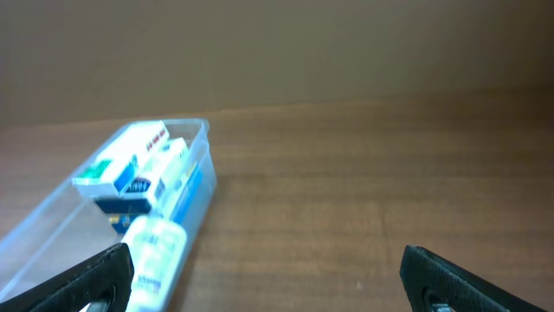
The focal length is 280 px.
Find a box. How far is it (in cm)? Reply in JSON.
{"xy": [105, 178], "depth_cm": 28.9}
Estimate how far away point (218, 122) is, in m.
0.58
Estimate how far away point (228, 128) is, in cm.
55.5
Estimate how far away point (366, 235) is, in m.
0.32
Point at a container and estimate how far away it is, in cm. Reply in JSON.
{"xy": [66, 232], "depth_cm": 29.4}
